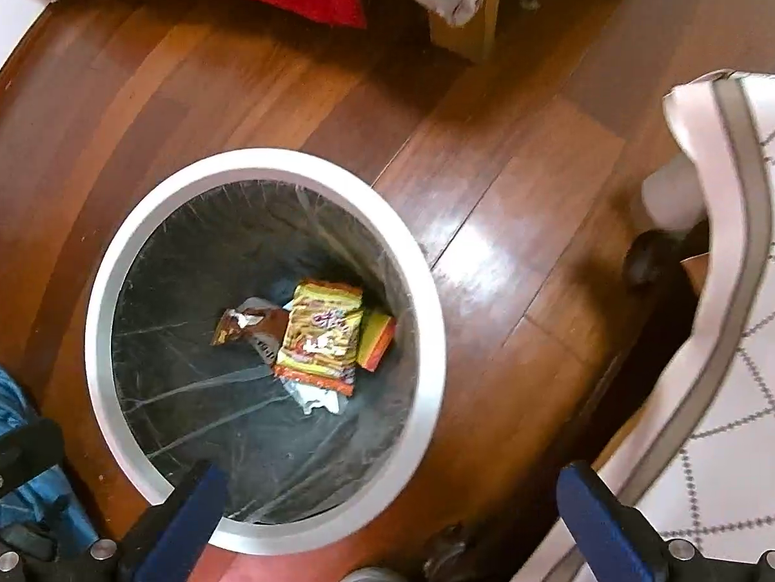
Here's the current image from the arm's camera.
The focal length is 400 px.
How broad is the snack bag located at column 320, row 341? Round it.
7 centimeters
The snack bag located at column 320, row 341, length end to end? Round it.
11 centimeters
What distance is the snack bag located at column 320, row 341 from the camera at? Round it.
38 centimeters
